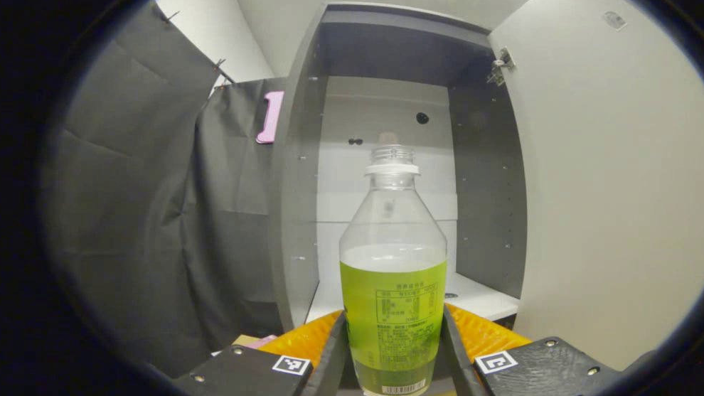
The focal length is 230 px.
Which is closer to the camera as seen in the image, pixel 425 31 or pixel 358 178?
pixel 425 31

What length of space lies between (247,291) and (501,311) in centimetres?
90.1

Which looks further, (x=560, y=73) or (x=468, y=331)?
(x=560, y=73)

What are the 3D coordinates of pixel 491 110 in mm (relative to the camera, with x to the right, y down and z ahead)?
(293, -214, 385)

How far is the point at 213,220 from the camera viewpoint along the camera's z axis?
0.868 meters

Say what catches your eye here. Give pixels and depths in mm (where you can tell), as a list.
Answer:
- clear bottle [394, 299]
- open grey cabinet [389, 108]: 608 mm

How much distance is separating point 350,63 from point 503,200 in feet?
1.815

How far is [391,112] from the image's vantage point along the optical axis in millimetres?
607

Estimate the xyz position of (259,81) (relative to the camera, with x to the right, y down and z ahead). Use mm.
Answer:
(-597, -785, 1139)

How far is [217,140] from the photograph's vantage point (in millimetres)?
972

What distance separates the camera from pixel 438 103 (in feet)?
2.023

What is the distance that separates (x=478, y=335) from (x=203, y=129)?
1.330 meters

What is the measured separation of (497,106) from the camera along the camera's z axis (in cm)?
36.1

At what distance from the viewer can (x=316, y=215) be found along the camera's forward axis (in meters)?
0.550

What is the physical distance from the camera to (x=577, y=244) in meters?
0.182

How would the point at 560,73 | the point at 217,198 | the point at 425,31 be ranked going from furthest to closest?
1. the point at 217,198
2. the point at 425,31
3. the point at 560,73

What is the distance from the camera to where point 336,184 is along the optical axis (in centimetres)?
57.7

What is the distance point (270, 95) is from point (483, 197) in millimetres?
1199
